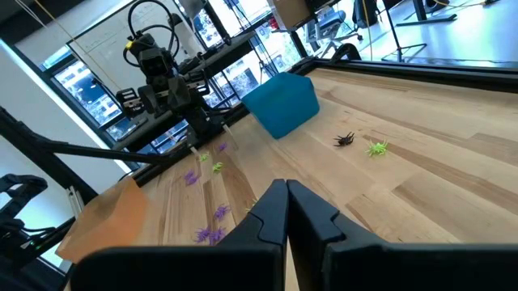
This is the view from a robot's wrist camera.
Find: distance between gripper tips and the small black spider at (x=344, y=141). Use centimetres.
Around 30.6 cm.
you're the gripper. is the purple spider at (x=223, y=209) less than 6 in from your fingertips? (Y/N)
N.
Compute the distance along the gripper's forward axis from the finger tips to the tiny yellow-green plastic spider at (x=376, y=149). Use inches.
Around 8.8 in.
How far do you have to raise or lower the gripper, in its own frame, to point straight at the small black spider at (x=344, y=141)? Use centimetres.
Down 7.8 cm.
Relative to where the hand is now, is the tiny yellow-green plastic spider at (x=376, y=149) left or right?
Right.
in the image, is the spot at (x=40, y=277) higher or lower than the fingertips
Lower.
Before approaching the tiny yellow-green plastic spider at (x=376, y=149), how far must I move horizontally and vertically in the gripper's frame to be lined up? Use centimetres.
Right 13.6 cm, then down 7.1 cm.
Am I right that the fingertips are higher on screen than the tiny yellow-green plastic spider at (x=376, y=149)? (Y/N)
N.
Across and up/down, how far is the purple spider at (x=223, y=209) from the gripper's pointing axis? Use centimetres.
Left 7.8 cm, then down 19.0 cm.
